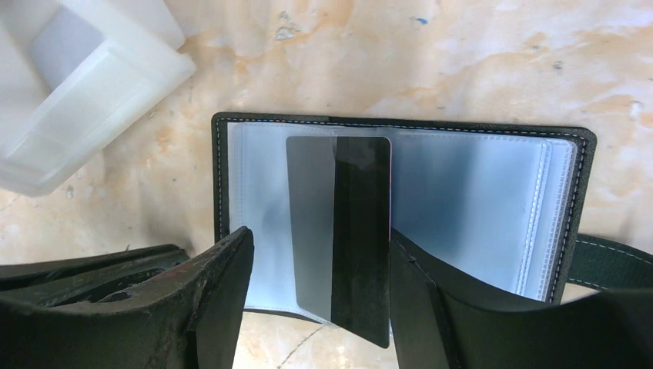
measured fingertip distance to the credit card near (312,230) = 0.3 inches.
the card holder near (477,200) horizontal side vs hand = Right.
